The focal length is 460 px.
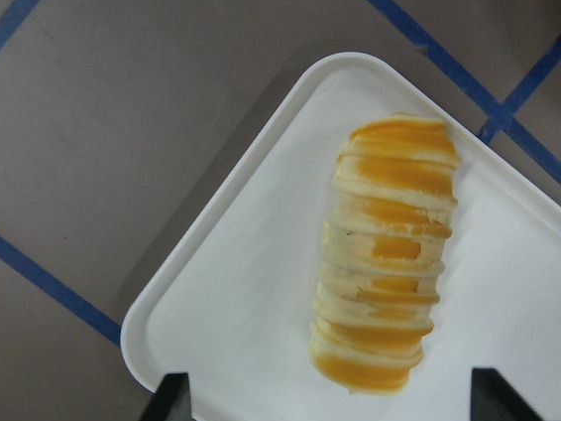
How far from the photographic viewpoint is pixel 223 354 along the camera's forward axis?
0.27m

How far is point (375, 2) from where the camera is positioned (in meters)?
0.25

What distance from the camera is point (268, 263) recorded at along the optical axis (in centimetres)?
26.5

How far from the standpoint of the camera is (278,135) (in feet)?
0.84

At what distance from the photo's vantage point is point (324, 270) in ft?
0.80

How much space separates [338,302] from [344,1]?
0.536 ft

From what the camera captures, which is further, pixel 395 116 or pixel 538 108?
pixel 538 108

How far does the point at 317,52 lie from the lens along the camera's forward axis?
0.833 ft

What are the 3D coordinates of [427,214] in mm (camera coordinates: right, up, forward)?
(74, -2, 228)

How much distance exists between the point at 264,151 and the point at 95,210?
99mm

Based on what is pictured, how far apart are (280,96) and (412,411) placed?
0.21m

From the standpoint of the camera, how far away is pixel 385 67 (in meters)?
0.25

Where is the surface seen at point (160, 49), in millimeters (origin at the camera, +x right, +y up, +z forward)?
(-65, 87, 250)

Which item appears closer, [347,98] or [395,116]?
[395,116]

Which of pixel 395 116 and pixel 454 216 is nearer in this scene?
pixel 395 116

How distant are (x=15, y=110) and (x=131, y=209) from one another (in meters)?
0.08

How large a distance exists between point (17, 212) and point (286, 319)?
0.16 meters

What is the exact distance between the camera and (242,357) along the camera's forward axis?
0.27 meters

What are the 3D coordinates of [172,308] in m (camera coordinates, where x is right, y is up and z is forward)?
(-0.061, -0.056, 0.265)

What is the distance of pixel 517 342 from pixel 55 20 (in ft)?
1.06

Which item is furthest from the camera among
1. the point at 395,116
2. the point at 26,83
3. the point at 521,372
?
the point at 521,372

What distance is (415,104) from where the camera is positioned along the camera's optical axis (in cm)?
25.6

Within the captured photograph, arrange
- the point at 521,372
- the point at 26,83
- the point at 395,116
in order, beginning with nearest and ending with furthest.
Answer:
the point at 395,116 → the point at 26,83 → the point at 521,372
